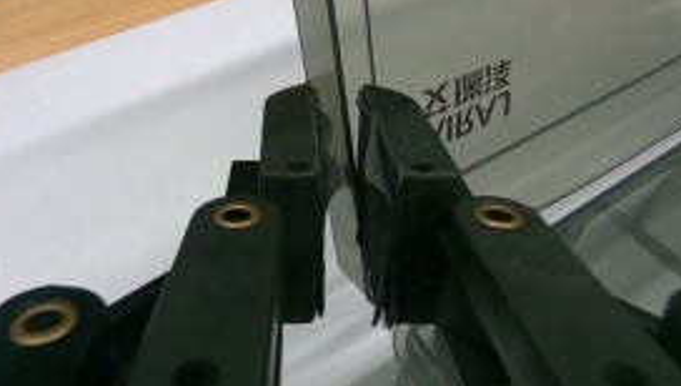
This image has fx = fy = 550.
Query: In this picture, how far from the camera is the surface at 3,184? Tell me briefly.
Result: 17.3 cm or so.
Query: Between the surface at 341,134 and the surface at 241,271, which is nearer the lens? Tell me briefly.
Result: The surface at 241,271 sits closer.
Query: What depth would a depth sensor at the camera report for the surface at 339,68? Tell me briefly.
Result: 10.2 cm.
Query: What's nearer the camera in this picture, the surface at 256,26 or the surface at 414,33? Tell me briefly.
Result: The surface at 414,33, by the look of it.
